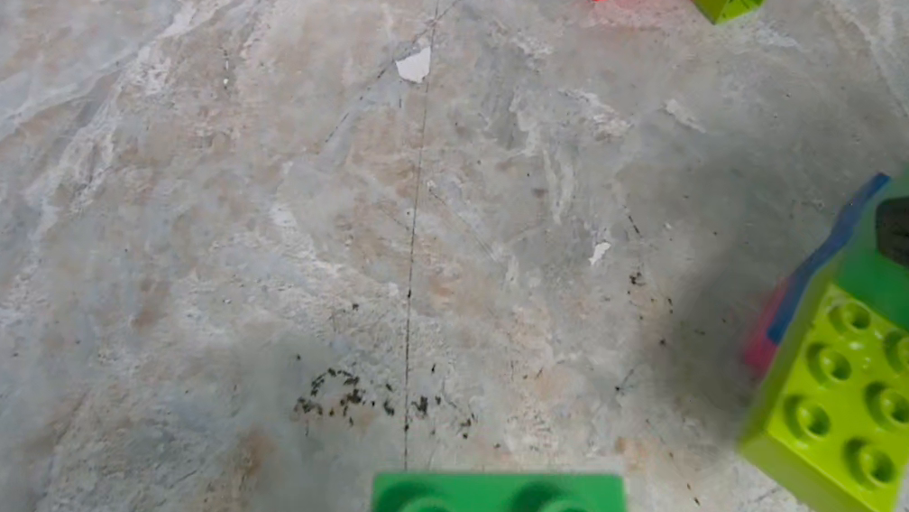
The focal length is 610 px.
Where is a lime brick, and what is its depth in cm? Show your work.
Position in the image: (839, 403)
Edge pixels: (802, 500), (888, 320)
Apparent size = sqrt((888 - 802)^2 + (500 - 320)^2) = 199 px
Physical size ≈ 5.0 cm
Depth = focal length * physical size / apparent size = 610 * 5.0 / 199 = 15.3 cm
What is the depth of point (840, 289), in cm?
16.6
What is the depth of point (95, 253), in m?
0.213
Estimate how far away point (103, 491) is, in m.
0.178
